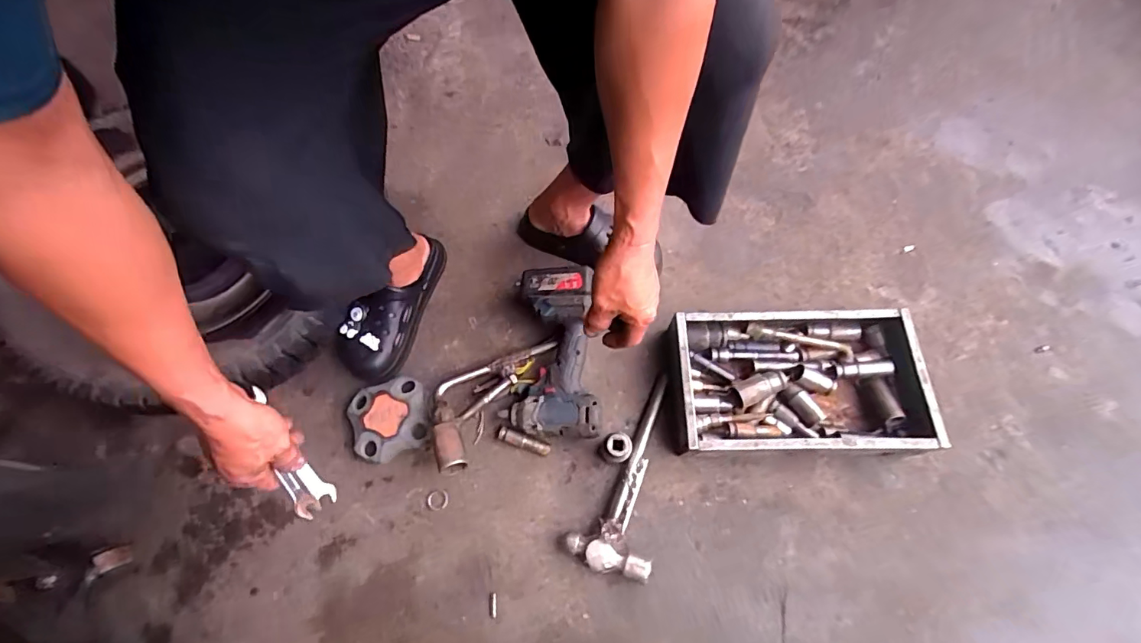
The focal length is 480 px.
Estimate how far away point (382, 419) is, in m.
0.699
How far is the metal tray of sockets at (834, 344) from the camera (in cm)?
73.7
